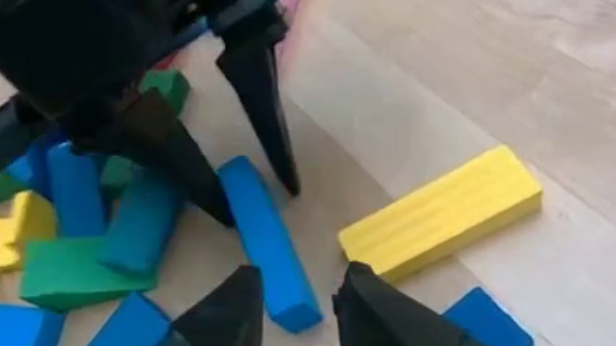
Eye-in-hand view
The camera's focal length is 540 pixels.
Were the wrist camera rolled upside down about its lens axis, would the green block located at (70, 282) show up to the right or left of the yellow block located at (486, 194)?

right

Does a push to the left in the image carry the long blue block located at (131, 335) away from or toward the yellow block located at (486, 194)?

away from

If a level laser beam moves downward across the image from its top, which of the yellow block located at (486, 194) or the green block located at (70, 282) does it cross first?

the yellow block

